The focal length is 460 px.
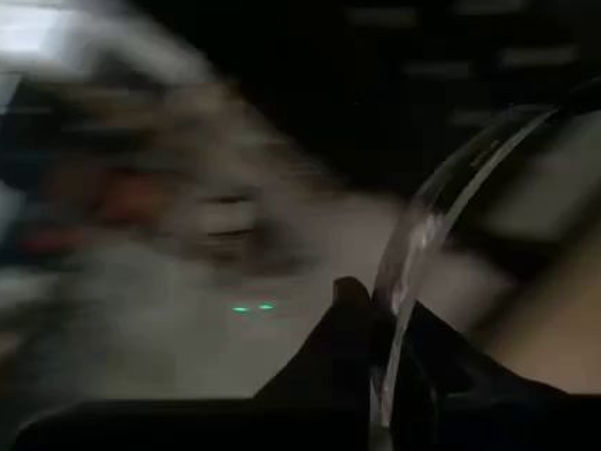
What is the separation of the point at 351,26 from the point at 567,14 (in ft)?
0.273

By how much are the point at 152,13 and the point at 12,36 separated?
2571 millimetres

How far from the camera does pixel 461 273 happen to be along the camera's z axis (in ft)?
0.796

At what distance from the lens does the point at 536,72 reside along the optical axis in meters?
0.173

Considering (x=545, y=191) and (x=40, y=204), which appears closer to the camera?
(x=545, y=191)

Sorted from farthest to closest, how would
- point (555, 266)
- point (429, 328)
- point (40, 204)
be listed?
point (40, 204)
point (555, 266)
point (429, 328)

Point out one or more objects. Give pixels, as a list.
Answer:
- thin curved metal strip [424, 238]

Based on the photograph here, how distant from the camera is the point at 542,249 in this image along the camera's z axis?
227 mm

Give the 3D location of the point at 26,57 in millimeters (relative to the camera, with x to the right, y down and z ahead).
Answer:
(-1289, -794, 2247)

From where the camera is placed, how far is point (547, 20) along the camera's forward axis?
0.539ft

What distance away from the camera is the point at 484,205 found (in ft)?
0.768

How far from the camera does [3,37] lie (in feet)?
7.325

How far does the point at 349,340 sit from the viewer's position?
7.5 cm

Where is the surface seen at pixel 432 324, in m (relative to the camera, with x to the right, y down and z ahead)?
(0.024, 0.018, 0.080)

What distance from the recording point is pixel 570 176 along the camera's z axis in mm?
220

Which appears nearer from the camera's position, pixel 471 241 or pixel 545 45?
pixel 545 45

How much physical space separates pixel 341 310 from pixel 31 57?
263.2 centimetres

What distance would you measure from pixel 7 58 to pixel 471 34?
104.14 inches
